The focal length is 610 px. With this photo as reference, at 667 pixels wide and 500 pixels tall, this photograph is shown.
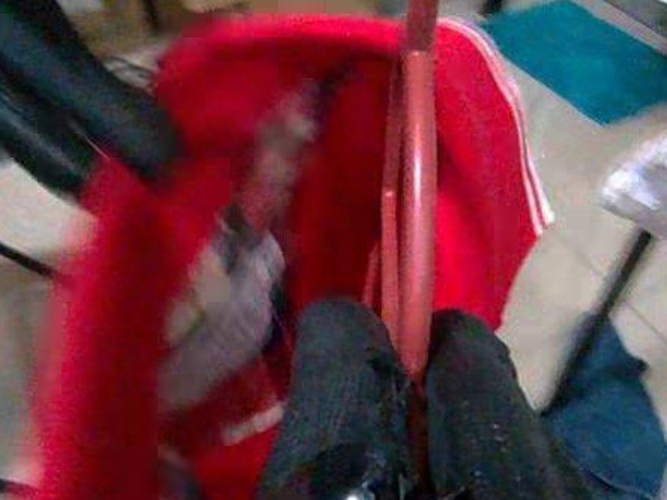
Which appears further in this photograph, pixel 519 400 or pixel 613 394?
pixel 613 394

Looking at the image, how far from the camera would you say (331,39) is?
0.420 ft

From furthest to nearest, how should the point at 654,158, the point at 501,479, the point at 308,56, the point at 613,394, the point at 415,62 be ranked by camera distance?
1. the point at 613,394
2. the point at 654,158
3. the point at 308,56
4. the point at 415,62
5. the point at 501,479

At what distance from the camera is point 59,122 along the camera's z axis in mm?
117

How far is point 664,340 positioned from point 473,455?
1.073 meters

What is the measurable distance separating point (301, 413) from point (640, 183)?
0.398m

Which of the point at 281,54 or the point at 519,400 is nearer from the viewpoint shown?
the point at 519,400

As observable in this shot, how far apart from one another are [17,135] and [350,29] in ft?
0.222

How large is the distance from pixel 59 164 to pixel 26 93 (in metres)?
0.014

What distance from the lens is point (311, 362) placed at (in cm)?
7.4

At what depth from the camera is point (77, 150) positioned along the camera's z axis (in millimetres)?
118

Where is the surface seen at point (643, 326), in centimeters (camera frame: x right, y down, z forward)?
(52.7, 13.1, 100.0)

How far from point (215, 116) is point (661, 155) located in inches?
12.52

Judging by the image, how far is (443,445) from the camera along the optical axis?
65mm

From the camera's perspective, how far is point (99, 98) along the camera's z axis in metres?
0.117

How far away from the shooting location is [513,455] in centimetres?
6.2

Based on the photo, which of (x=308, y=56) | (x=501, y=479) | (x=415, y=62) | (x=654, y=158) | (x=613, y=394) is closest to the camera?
(x=501, y=479)

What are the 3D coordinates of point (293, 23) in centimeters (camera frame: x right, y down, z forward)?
(-0.8, -4.7, 12.8)

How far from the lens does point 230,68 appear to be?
0.140m

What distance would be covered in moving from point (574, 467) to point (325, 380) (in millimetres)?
30

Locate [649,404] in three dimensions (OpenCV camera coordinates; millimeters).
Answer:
(462, 226, 855)

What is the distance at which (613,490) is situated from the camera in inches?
30.03
